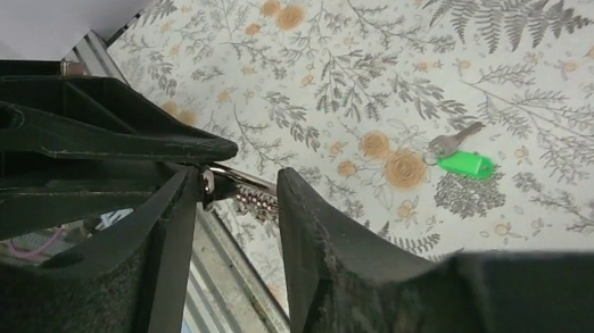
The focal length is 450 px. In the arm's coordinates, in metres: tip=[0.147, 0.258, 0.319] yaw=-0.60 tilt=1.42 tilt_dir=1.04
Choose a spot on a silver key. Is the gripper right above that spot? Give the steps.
Silver key: at (444, 144)
Where the gripper would land: (405, 301)
Gap right in the picture: about 0.062 m
Gap up in the picture: about 0.137 m
Picture right, in the arm's axes = (cos(yaw), sin(yaw)) = (cos(-0.60), sin(-0.60)) = (0.825, -0.565)
Picture up, in the arm's axes = (-sin(yaw), cos(yaw)) = (0.565, 0.825)
Move = gap right * picture right + gap up * picture up = 0.062 * (0.825, -0.565) + 0.137 * (0.565, 0.825) = (0.129, 0.078) m
Target = tip + move = (0.147, 0.258) + (0.129, 0.078) = (0.276, 0.336) m
Distance to move = sqrt(0.129^2 + 0.078^2) = 0.151 m
Lined up (within 0.02 m)? 0.151 >= 0.02, so no
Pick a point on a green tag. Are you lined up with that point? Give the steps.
Green tag: at (467, 164)
Where the gripper would land: (405, 301)
Gap right in the picture: about 0.076 m
Gap up in the picture: about 0.112 m
Picture right, in the arm's axes = (cos(yaw), sin(yaw)) = (cos(-0.60), sin(-0.60)) = (0.825, -0.565)
Picture up, in the arm's axes = (-sin(yaw), cos(yaw)) = (0.565, 0.825)
Move = gap right * picture right + gap up * picture up = 0.076 * (0.825, -0.565) + 0.112 * (0.565, 0.825) = (0.126, 0.049) m
Target = tip + move = (0.147, 0.258) + (0.126, 0.049) = (0.273, 0.307) m
Distance to move = sqrt(0.126^2 + 0.049^2) = 0.135 m
Lined up (within 0.02 m)? 0.135 >= 0.02, so no
